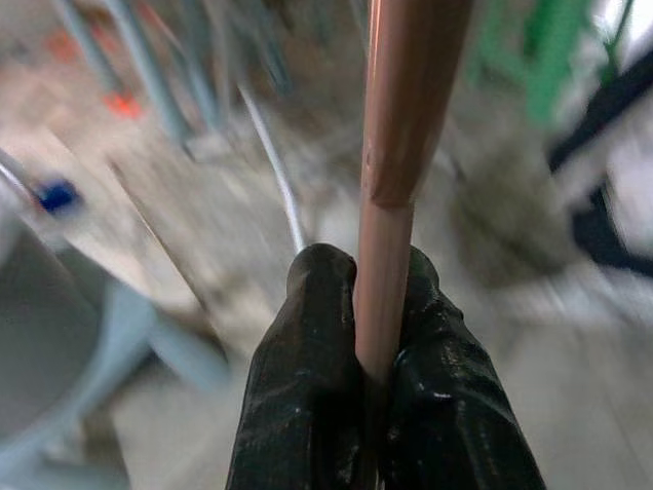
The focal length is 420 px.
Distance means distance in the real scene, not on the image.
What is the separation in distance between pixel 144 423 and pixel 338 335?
0.878 metres

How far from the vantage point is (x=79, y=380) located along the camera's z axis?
543 mm

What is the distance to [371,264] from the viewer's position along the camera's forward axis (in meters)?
0.058

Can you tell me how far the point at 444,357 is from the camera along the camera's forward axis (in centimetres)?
5.8

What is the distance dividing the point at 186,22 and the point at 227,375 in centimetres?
88.4

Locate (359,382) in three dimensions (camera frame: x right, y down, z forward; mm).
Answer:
(5, 20, 60)

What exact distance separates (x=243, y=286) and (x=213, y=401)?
9.58 inches

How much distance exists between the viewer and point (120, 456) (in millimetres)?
766

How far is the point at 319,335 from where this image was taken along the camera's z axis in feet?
0.198

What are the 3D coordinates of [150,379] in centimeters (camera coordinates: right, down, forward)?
(-35.5, 27.2, 83.3)

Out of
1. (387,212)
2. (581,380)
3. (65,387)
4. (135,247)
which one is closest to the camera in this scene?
(387,212)

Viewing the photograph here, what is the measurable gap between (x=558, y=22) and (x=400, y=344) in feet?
3.917

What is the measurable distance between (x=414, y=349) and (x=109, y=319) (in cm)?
63.8

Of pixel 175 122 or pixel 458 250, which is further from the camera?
pixel 175 122

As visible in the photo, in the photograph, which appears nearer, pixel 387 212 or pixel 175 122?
pixel 387 212

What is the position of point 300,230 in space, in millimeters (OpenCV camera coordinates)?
(-58, -31, 917)

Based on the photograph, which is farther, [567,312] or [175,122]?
[175,122]

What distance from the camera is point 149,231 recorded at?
1028mm

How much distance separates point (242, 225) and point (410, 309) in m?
0.969

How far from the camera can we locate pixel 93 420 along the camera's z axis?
31.80 inches

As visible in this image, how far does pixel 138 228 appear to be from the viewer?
103.8 cm

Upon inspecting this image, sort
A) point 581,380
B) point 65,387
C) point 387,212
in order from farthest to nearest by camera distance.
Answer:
1. point 581,380
2. point 65,387
3. point 387,212

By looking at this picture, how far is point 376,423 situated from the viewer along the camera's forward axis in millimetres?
65
